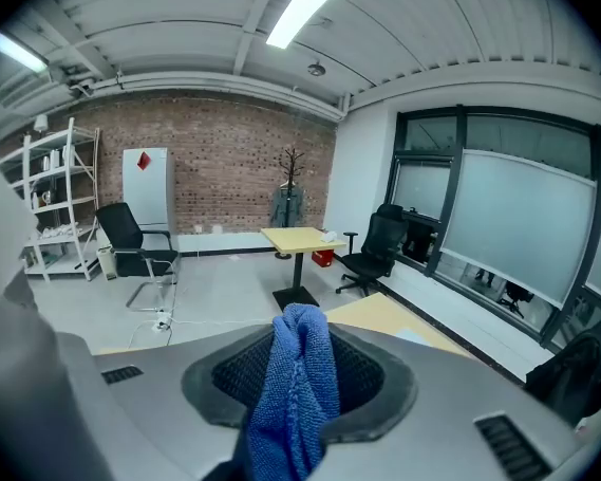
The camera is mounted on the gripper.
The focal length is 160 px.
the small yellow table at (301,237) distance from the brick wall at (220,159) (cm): 196
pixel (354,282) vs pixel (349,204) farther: pixel (349,204)
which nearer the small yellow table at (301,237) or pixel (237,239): small yellow table at (301,237)
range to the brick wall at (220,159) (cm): 228
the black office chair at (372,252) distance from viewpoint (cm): 214
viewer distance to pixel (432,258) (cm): 183
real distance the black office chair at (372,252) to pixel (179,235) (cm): 307
